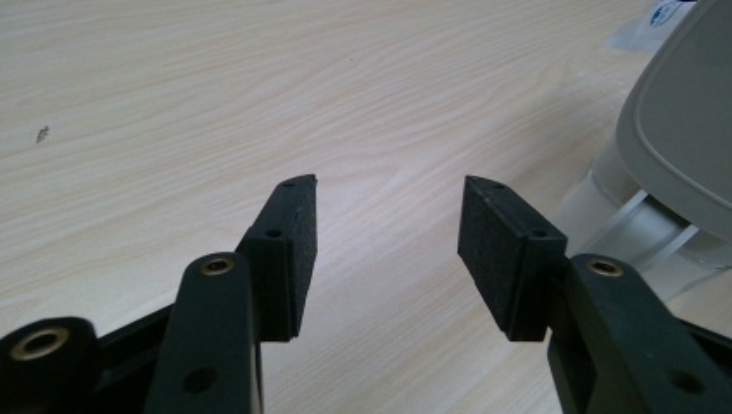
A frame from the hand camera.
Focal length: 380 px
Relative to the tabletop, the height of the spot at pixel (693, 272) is 5.8 centimeters.
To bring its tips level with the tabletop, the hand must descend 10.1 centimeters.
